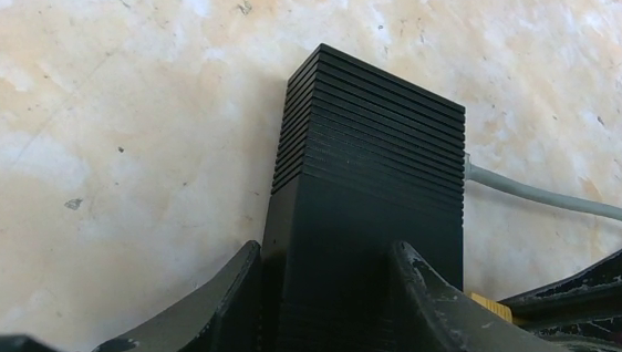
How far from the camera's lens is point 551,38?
0.290 metres

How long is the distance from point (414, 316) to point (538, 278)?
14.5 centimetres

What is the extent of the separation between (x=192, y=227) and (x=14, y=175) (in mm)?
51

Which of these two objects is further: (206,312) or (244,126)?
(244,126)

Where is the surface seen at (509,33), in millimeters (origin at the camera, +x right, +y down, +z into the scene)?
(114, -81, 271)

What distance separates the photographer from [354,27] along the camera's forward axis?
0.217 metres

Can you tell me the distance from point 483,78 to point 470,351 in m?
0.205

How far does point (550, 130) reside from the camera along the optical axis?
10.12 inches

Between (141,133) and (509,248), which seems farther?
(509,248)

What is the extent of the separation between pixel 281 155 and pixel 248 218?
24mm

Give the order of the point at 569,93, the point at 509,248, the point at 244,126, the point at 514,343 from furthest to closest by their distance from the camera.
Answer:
the point at 569,93 > the point at 509,248 > the point at 244,126 > the point at 514,343

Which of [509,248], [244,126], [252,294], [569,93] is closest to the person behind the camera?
[252,294]

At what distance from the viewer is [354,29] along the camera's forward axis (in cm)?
21.6

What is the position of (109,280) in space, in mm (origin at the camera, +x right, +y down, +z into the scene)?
(-58, 30, 138)

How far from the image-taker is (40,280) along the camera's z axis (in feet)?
0.427

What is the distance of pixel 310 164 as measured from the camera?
0.481 ft

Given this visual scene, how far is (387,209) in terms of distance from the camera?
0.505 feet

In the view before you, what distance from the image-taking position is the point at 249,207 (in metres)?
0.164

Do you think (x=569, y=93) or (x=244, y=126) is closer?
(x=244, y=126)

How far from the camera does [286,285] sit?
13.2cm

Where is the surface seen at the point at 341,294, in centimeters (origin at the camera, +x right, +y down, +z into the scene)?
(0.9, 3.5, 13.8)

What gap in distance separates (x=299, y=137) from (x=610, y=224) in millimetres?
199

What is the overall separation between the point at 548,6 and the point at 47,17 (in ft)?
0.926
